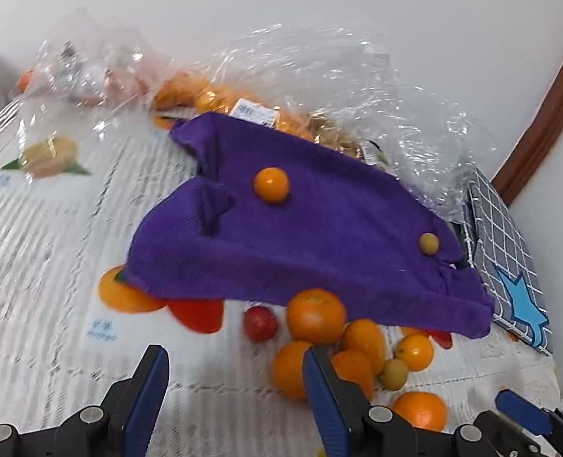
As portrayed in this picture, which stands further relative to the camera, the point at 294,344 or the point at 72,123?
the point at 72,123

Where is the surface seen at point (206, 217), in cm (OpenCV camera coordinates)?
(-5.4, -0.8, 22.8)

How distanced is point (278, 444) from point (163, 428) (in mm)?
66

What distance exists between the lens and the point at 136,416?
0.222ft

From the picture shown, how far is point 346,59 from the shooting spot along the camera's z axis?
0.45m

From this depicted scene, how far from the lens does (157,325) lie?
0.577ft

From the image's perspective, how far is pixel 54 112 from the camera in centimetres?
23.5

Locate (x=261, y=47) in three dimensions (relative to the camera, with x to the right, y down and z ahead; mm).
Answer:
(-20, -262, 408)

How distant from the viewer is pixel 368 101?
0.45 m

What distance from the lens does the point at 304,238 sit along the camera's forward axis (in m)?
0.29

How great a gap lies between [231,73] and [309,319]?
1.170ft

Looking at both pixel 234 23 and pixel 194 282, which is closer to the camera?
pixel 194 282

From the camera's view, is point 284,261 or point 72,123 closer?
point 284,261

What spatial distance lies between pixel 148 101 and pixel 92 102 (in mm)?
74

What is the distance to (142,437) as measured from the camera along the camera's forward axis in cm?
6.8

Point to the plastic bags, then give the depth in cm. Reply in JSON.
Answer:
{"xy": [344, 65], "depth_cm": 45.0}

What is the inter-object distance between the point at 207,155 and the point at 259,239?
8.7cm

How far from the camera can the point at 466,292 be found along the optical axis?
0.33m
